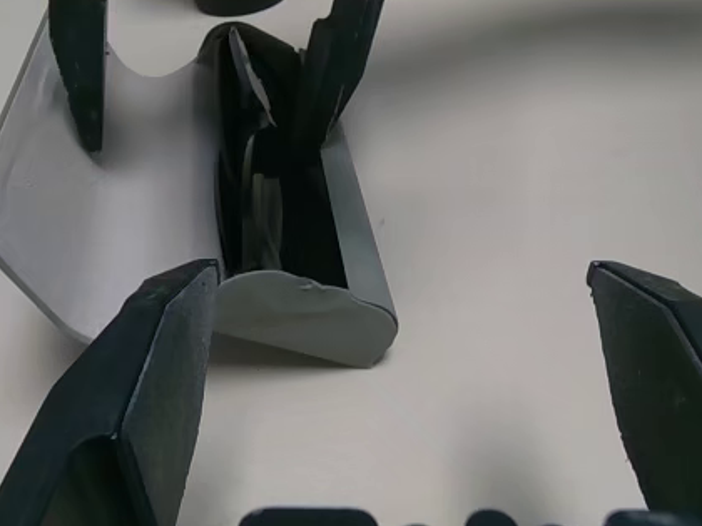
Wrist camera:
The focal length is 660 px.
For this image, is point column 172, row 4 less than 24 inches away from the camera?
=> yes
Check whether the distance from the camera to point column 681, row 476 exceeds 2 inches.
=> yes
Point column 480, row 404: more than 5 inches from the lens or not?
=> yes
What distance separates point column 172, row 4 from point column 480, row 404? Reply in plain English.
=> roughly 13.4 inches
